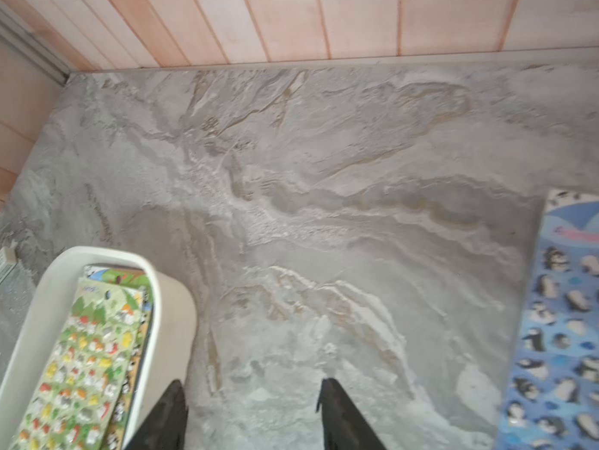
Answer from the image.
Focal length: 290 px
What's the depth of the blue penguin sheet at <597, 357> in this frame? 0.176 meters.
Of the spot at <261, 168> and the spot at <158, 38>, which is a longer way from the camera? The spot at <158, 38>.
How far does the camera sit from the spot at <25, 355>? 0.225 meters.
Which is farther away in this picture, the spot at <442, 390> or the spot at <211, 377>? The spot at <211, 377>.
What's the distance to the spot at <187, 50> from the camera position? 0.392 meters.
